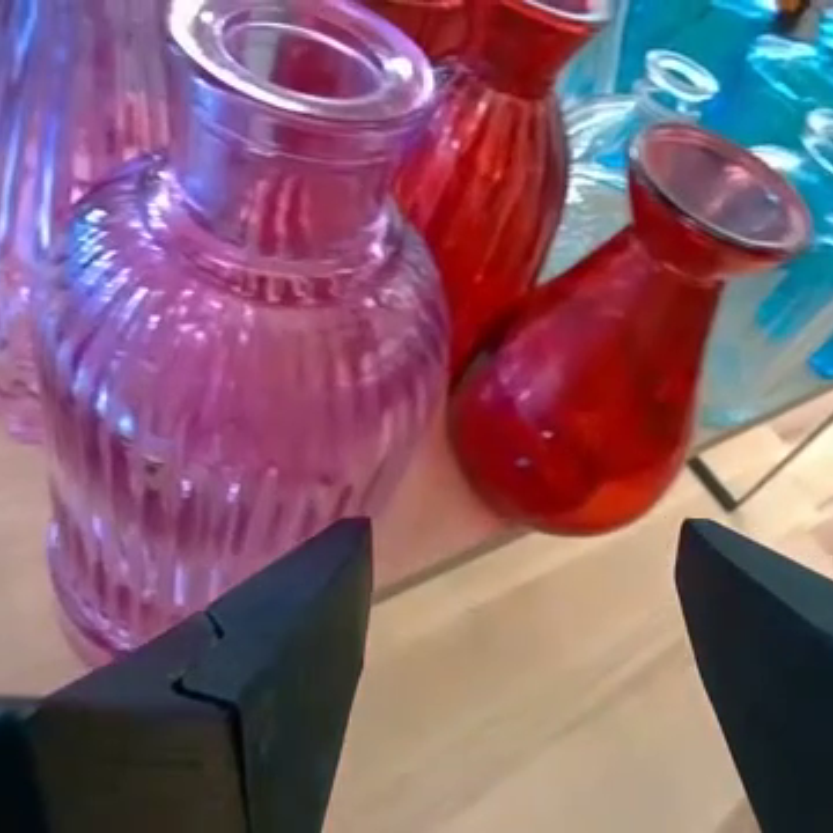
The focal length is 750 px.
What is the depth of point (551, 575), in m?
0.383
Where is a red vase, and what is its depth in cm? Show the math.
Location: (614, 348)
Opposite edges: (509, 516), (750, 154)
Span in pixels = sqrt((750 - 509)^2 + (516 - 154)^2) = 435 px
Real span: about 10.7 cm
Distance = focal length * real span / span in pixels = 750 * 10.7 / 435 = 18.4 cm
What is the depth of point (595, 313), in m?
0.174
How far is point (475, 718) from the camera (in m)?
0.324
